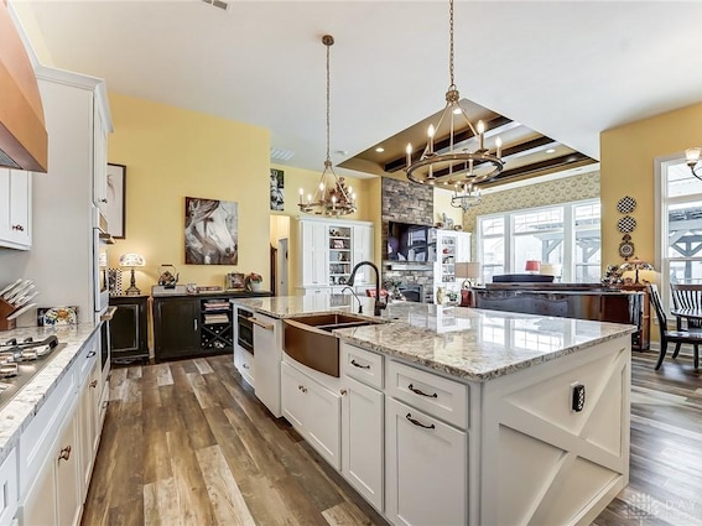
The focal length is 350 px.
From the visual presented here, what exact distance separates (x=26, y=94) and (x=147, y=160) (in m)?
3.85

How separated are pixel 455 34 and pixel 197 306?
4339mm

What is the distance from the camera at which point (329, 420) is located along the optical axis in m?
1.96

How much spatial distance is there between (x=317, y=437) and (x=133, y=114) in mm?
4790

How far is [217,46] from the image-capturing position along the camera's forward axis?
3.60 metres

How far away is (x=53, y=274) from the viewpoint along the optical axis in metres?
2.21

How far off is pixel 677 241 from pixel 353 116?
5.24m

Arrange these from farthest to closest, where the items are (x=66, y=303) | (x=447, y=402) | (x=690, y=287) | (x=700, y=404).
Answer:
1. (x=690, y=287)
2. (x=700, y=404)
3. (x=66, y=303)
4. (x=447, y=402)

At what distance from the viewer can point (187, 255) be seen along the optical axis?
16.6ft

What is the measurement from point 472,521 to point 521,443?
0.32 m

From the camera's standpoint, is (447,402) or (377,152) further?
(377,152)

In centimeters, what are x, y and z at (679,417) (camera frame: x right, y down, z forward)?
(256, 121, 261)

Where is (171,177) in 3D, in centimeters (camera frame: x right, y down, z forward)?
(-249, -119, 495)

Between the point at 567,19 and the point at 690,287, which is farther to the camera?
the point at 690,287

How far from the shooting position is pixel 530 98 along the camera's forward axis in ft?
14.7

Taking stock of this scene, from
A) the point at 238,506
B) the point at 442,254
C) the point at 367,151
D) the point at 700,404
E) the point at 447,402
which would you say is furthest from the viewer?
the point at 442,254

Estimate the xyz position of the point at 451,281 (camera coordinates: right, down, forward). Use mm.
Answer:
(2914, 537, 9924)

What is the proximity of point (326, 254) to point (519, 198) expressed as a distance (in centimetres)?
563

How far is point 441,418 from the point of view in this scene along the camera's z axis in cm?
125

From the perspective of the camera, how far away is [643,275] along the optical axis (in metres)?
4.95

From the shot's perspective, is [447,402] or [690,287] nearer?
[447,402]

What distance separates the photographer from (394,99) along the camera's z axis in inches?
182

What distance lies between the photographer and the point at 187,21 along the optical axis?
10.7ft
